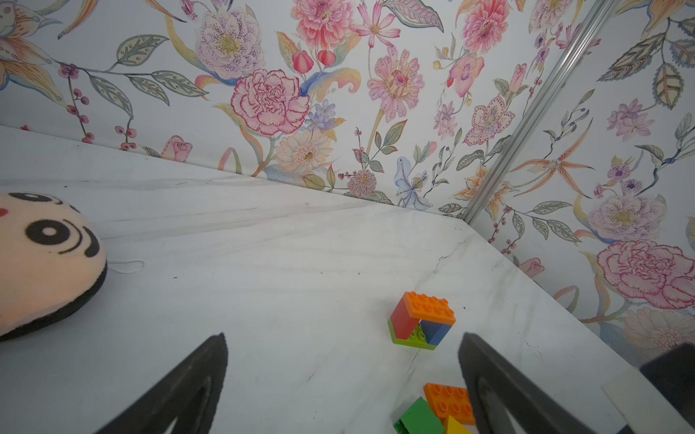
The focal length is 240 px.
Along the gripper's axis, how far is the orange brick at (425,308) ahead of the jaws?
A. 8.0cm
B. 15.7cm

B. 15.7cm

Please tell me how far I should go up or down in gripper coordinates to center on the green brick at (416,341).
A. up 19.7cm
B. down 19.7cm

B. down 19.7cm

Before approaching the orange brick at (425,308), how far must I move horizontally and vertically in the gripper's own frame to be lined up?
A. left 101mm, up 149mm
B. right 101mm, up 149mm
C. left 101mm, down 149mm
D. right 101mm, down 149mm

D. right 101mm, down 149mm

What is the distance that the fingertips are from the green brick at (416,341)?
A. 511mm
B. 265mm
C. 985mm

B. 265mm

